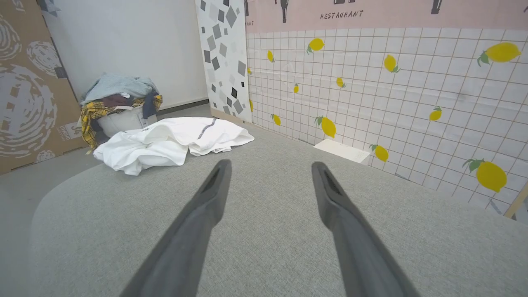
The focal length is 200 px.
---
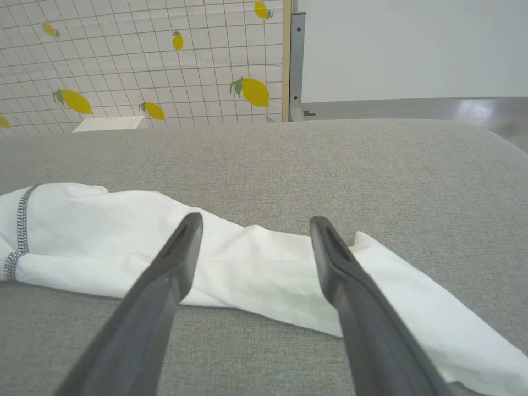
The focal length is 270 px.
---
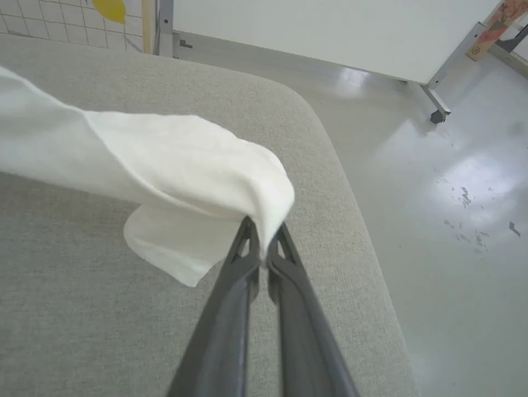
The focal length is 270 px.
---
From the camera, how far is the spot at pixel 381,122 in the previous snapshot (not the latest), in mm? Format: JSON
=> {"result_mm": 375}
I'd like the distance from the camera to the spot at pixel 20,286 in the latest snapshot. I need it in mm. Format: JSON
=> {"result_mm": 148}
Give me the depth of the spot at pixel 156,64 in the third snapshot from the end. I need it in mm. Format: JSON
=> {"result_mm": 1682}
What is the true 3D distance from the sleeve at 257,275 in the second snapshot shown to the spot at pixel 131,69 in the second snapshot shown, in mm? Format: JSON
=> {"result_mm": 825}
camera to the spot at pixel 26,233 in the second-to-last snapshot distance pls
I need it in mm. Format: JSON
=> {"result_mm": 198}
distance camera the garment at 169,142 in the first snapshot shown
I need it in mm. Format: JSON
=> {"result_mm": 436}
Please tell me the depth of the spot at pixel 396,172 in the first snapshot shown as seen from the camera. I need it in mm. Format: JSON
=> {"result_mm": 823}
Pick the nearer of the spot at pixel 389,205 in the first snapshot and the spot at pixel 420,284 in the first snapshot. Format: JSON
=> {"result": "spot at pixel 420,284 in the first snapshot"}
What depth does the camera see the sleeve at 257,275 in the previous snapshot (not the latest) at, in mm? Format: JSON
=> {"result_mm": 181}
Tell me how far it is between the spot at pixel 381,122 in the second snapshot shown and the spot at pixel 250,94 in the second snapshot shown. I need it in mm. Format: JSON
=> {"result_mm": 529}
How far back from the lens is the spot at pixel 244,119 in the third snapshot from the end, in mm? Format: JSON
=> {"result_mm": 1446}
